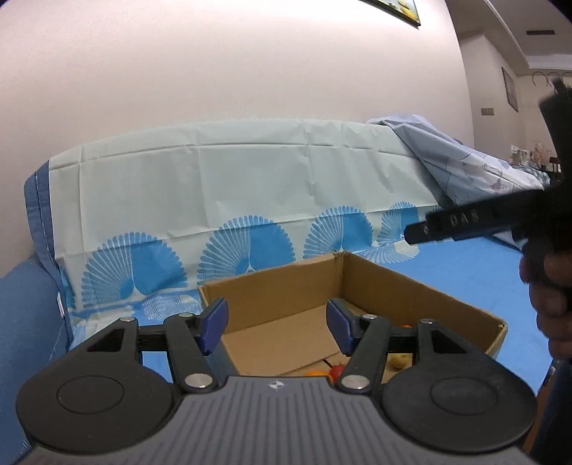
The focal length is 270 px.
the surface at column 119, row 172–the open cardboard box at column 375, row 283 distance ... 61 centimeters
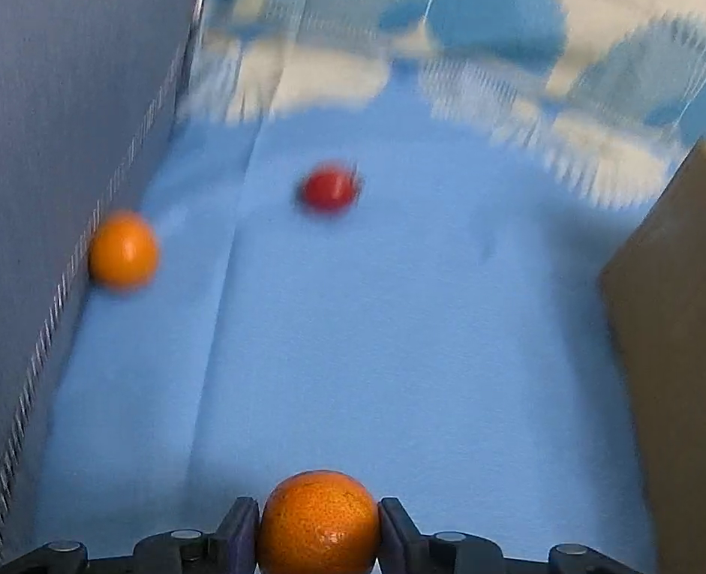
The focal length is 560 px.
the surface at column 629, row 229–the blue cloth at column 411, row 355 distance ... 26 centimeters
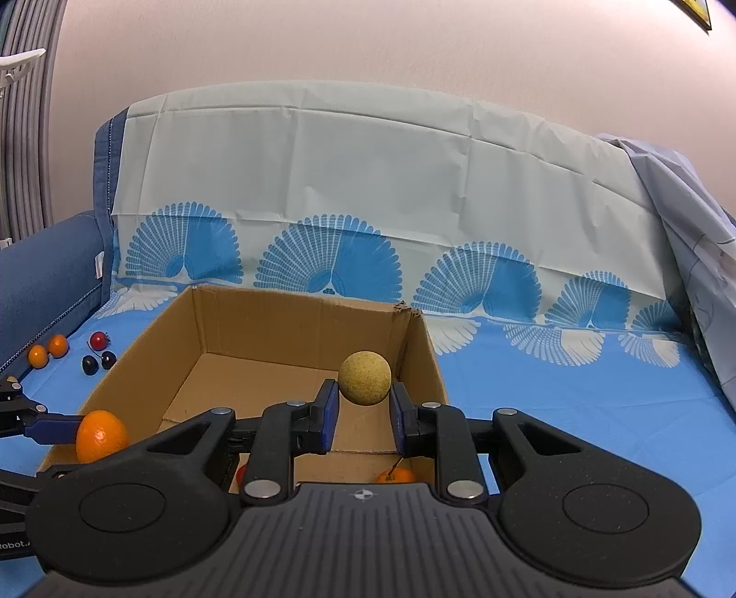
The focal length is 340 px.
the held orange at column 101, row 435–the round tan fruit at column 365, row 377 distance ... 15 centimeters
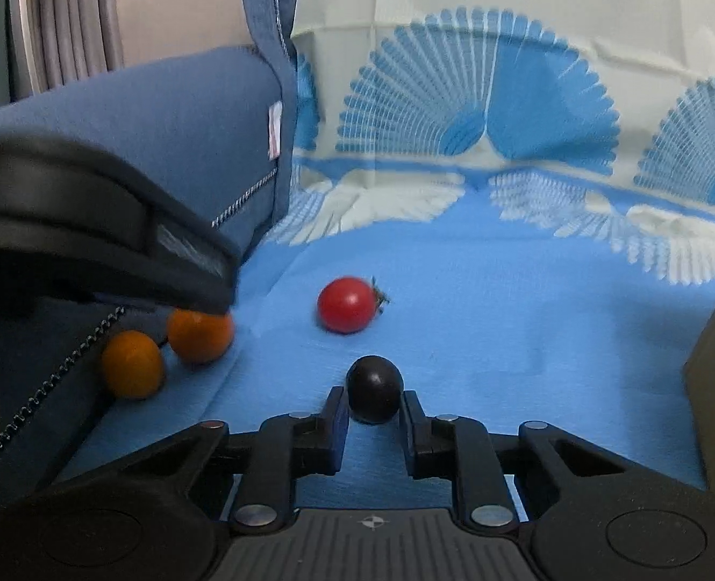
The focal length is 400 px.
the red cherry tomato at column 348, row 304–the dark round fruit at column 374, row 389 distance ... 8 centimeters
